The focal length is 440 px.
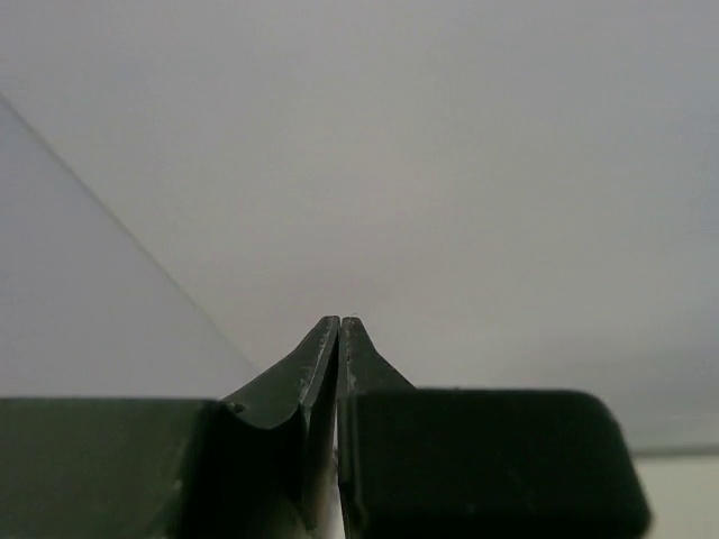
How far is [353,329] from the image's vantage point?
0.127 m

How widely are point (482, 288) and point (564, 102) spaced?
0.145m

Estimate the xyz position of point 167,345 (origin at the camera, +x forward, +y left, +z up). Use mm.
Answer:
(374, 160, -59)

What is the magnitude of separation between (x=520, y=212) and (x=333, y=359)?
224 millimetres

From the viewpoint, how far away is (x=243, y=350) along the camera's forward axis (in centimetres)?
43.5

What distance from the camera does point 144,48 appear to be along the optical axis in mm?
241

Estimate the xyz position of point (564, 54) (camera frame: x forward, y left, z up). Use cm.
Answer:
(22.0, -10.6, 11.2)

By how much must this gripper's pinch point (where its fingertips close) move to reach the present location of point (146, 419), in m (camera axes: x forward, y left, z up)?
(-0.116, 0.011, 0.006)

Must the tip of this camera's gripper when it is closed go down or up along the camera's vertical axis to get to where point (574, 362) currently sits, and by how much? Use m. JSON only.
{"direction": "down", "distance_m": 0.058}

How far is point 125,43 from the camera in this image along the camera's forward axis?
0.240 meters

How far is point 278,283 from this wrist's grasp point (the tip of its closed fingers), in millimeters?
220

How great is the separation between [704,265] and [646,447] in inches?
6.91

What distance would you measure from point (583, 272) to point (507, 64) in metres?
0.163

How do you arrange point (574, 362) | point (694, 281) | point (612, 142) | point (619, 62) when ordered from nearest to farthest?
point (619, 62), point (612, 142), point (694, 281), point (574, 362)

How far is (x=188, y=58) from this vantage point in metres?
0.242

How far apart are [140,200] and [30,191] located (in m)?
0.067

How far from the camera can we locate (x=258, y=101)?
0.838ft

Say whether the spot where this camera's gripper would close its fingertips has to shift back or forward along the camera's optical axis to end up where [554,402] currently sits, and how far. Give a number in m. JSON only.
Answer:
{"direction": "back", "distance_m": 0.114}

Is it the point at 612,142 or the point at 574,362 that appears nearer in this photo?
the point at 612,142

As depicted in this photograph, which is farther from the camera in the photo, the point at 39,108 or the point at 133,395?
the point at 133,395

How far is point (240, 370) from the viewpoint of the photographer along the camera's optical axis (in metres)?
0.453

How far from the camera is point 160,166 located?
0.295 metres

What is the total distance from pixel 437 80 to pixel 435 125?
0.025 m

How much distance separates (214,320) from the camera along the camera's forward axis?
1.338 feet

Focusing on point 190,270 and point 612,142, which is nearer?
point 612,142

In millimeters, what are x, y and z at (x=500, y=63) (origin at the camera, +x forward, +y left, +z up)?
(226, -76, 111)

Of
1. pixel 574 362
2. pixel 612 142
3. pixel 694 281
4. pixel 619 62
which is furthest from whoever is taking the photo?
pixel 574 362
